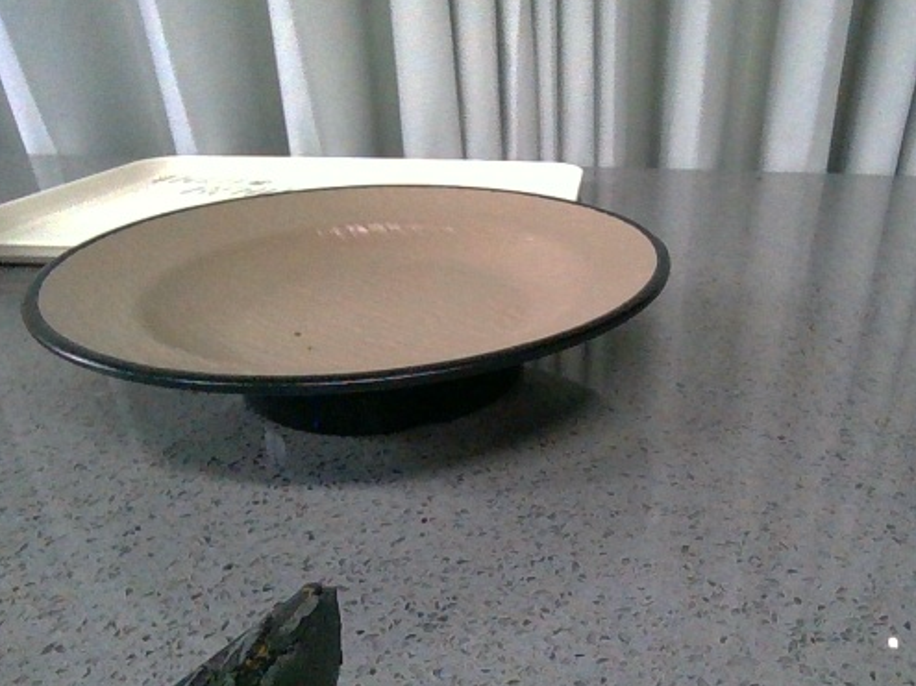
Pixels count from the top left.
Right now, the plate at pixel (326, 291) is 0.267 m from the gripper tips.
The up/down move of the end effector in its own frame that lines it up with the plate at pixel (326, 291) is 0.035 m down.
